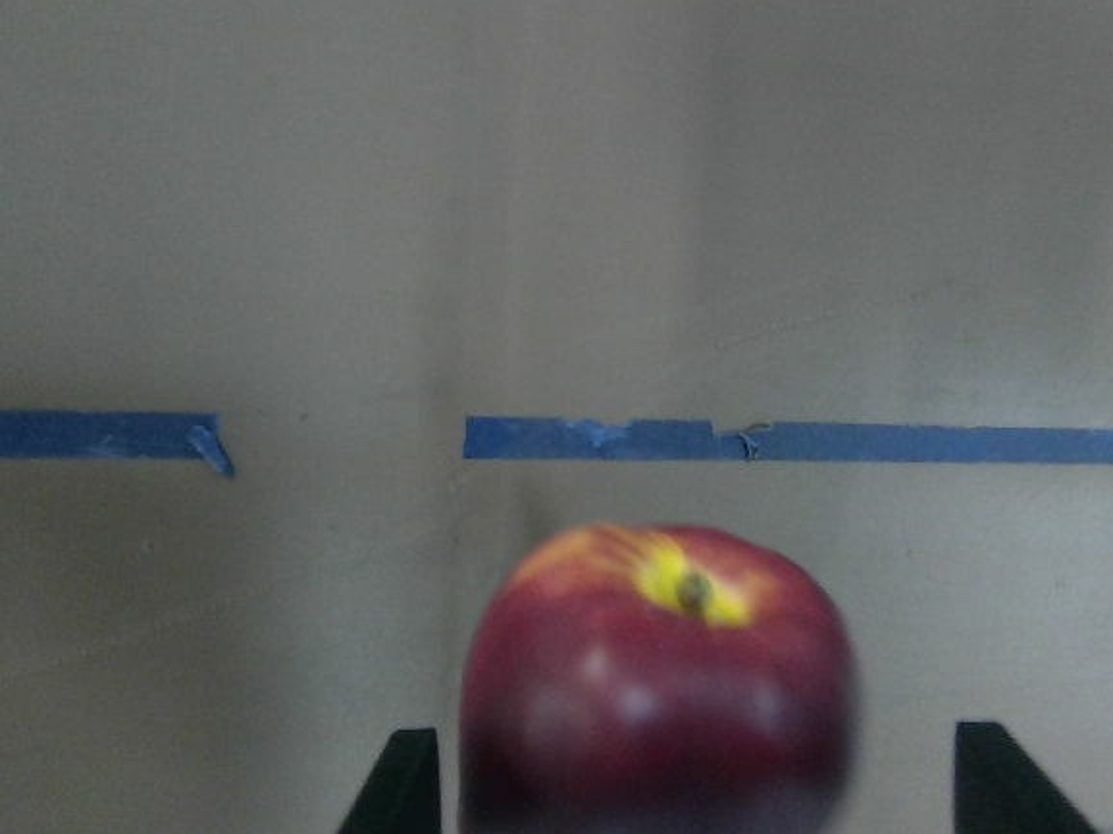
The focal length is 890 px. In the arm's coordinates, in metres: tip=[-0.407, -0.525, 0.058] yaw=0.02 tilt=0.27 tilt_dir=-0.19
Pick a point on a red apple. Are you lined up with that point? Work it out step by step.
Red apple: pixel (661, 690)
Spot straight below the gripper: (642, 675)
Error right in the image ≈ 0.004 m
Error up in the image ≈ -0.004 m
Image right, in the arm's axes = (cos(yaw), sin(yaw)) = (cos(0.02), sin(0.02)) = (1.000, 0.020)
Image up, in the arm's axes = (-sin(yaw), cos(yaw)) = (-0.020, 1.000)
Move = error right * image right + error up * image up = 0.004 * (1.000, 0.020) + (-0.004) * (-0.020, 1.000) = (0.004, -0.004) m
Goal = tip + move = (-0.407, -0.525) + (0.004, -0.004) = (-0.403, -0.529) m
Distance to move = sqrt(0.004^2 + (-0.004)^2) = 0.006 m
Lined up (within 0.02 m)? 0.006 < 0.02, so yes
